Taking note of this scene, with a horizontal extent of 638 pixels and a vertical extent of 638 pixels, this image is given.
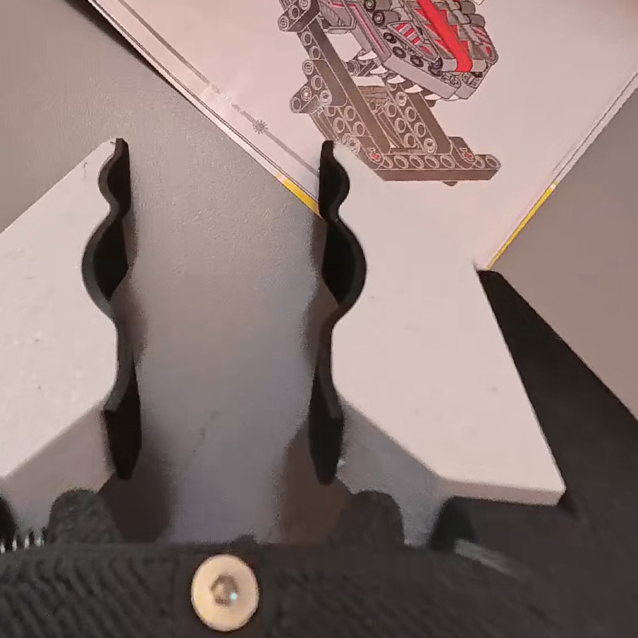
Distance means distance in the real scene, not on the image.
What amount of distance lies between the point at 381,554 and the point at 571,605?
1.8 cm

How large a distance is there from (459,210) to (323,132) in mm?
42

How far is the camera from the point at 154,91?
14.4 centimetres

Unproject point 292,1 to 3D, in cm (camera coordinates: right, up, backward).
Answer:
(-0.7, 9.3, -15.2)

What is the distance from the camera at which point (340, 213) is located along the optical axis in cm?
10.5

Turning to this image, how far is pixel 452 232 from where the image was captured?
157 millimetres

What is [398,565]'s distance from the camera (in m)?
0.06

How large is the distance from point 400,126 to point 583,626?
12.6 centimetres

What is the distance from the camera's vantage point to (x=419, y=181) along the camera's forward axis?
0.514ft

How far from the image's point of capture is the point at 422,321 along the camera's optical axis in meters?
0.09

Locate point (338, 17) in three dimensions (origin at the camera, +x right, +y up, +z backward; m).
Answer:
(0.006, 0.089, -0.155)

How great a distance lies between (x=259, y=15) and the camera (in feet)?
0.49

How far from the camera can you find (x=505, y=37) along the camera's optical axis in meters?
0.16

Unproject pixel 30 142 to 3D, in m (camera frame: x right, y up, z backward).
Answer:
(-0.078, 0.047, -0.137)

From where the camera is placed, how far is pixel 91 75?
141 mm
